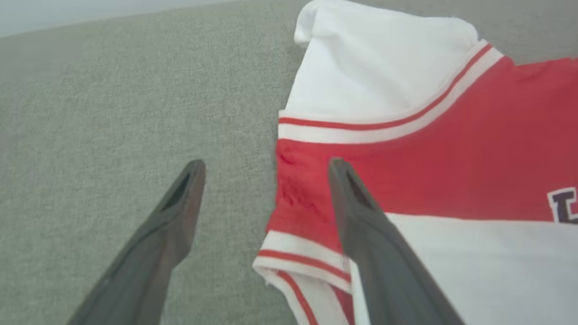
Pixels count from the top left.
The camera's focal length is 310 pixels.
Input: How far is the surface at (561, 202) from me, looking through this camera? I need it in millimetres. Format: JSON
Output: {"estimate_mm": 172}
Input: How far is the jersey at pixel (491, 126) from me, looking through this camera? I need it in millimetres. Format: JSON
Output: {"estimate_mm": 195}
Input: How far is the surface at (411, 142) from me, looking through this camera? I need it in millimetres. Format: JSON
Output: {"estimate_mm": 192}
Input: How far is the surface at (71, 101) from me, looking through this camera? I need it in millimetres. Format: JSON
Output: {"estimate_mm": 214}
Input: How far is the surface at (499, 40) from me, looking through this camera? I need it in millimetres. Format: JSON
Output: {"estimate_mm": 243}
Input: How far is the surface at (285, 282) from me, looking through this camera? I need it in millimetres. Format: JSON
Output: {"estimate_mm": 147}
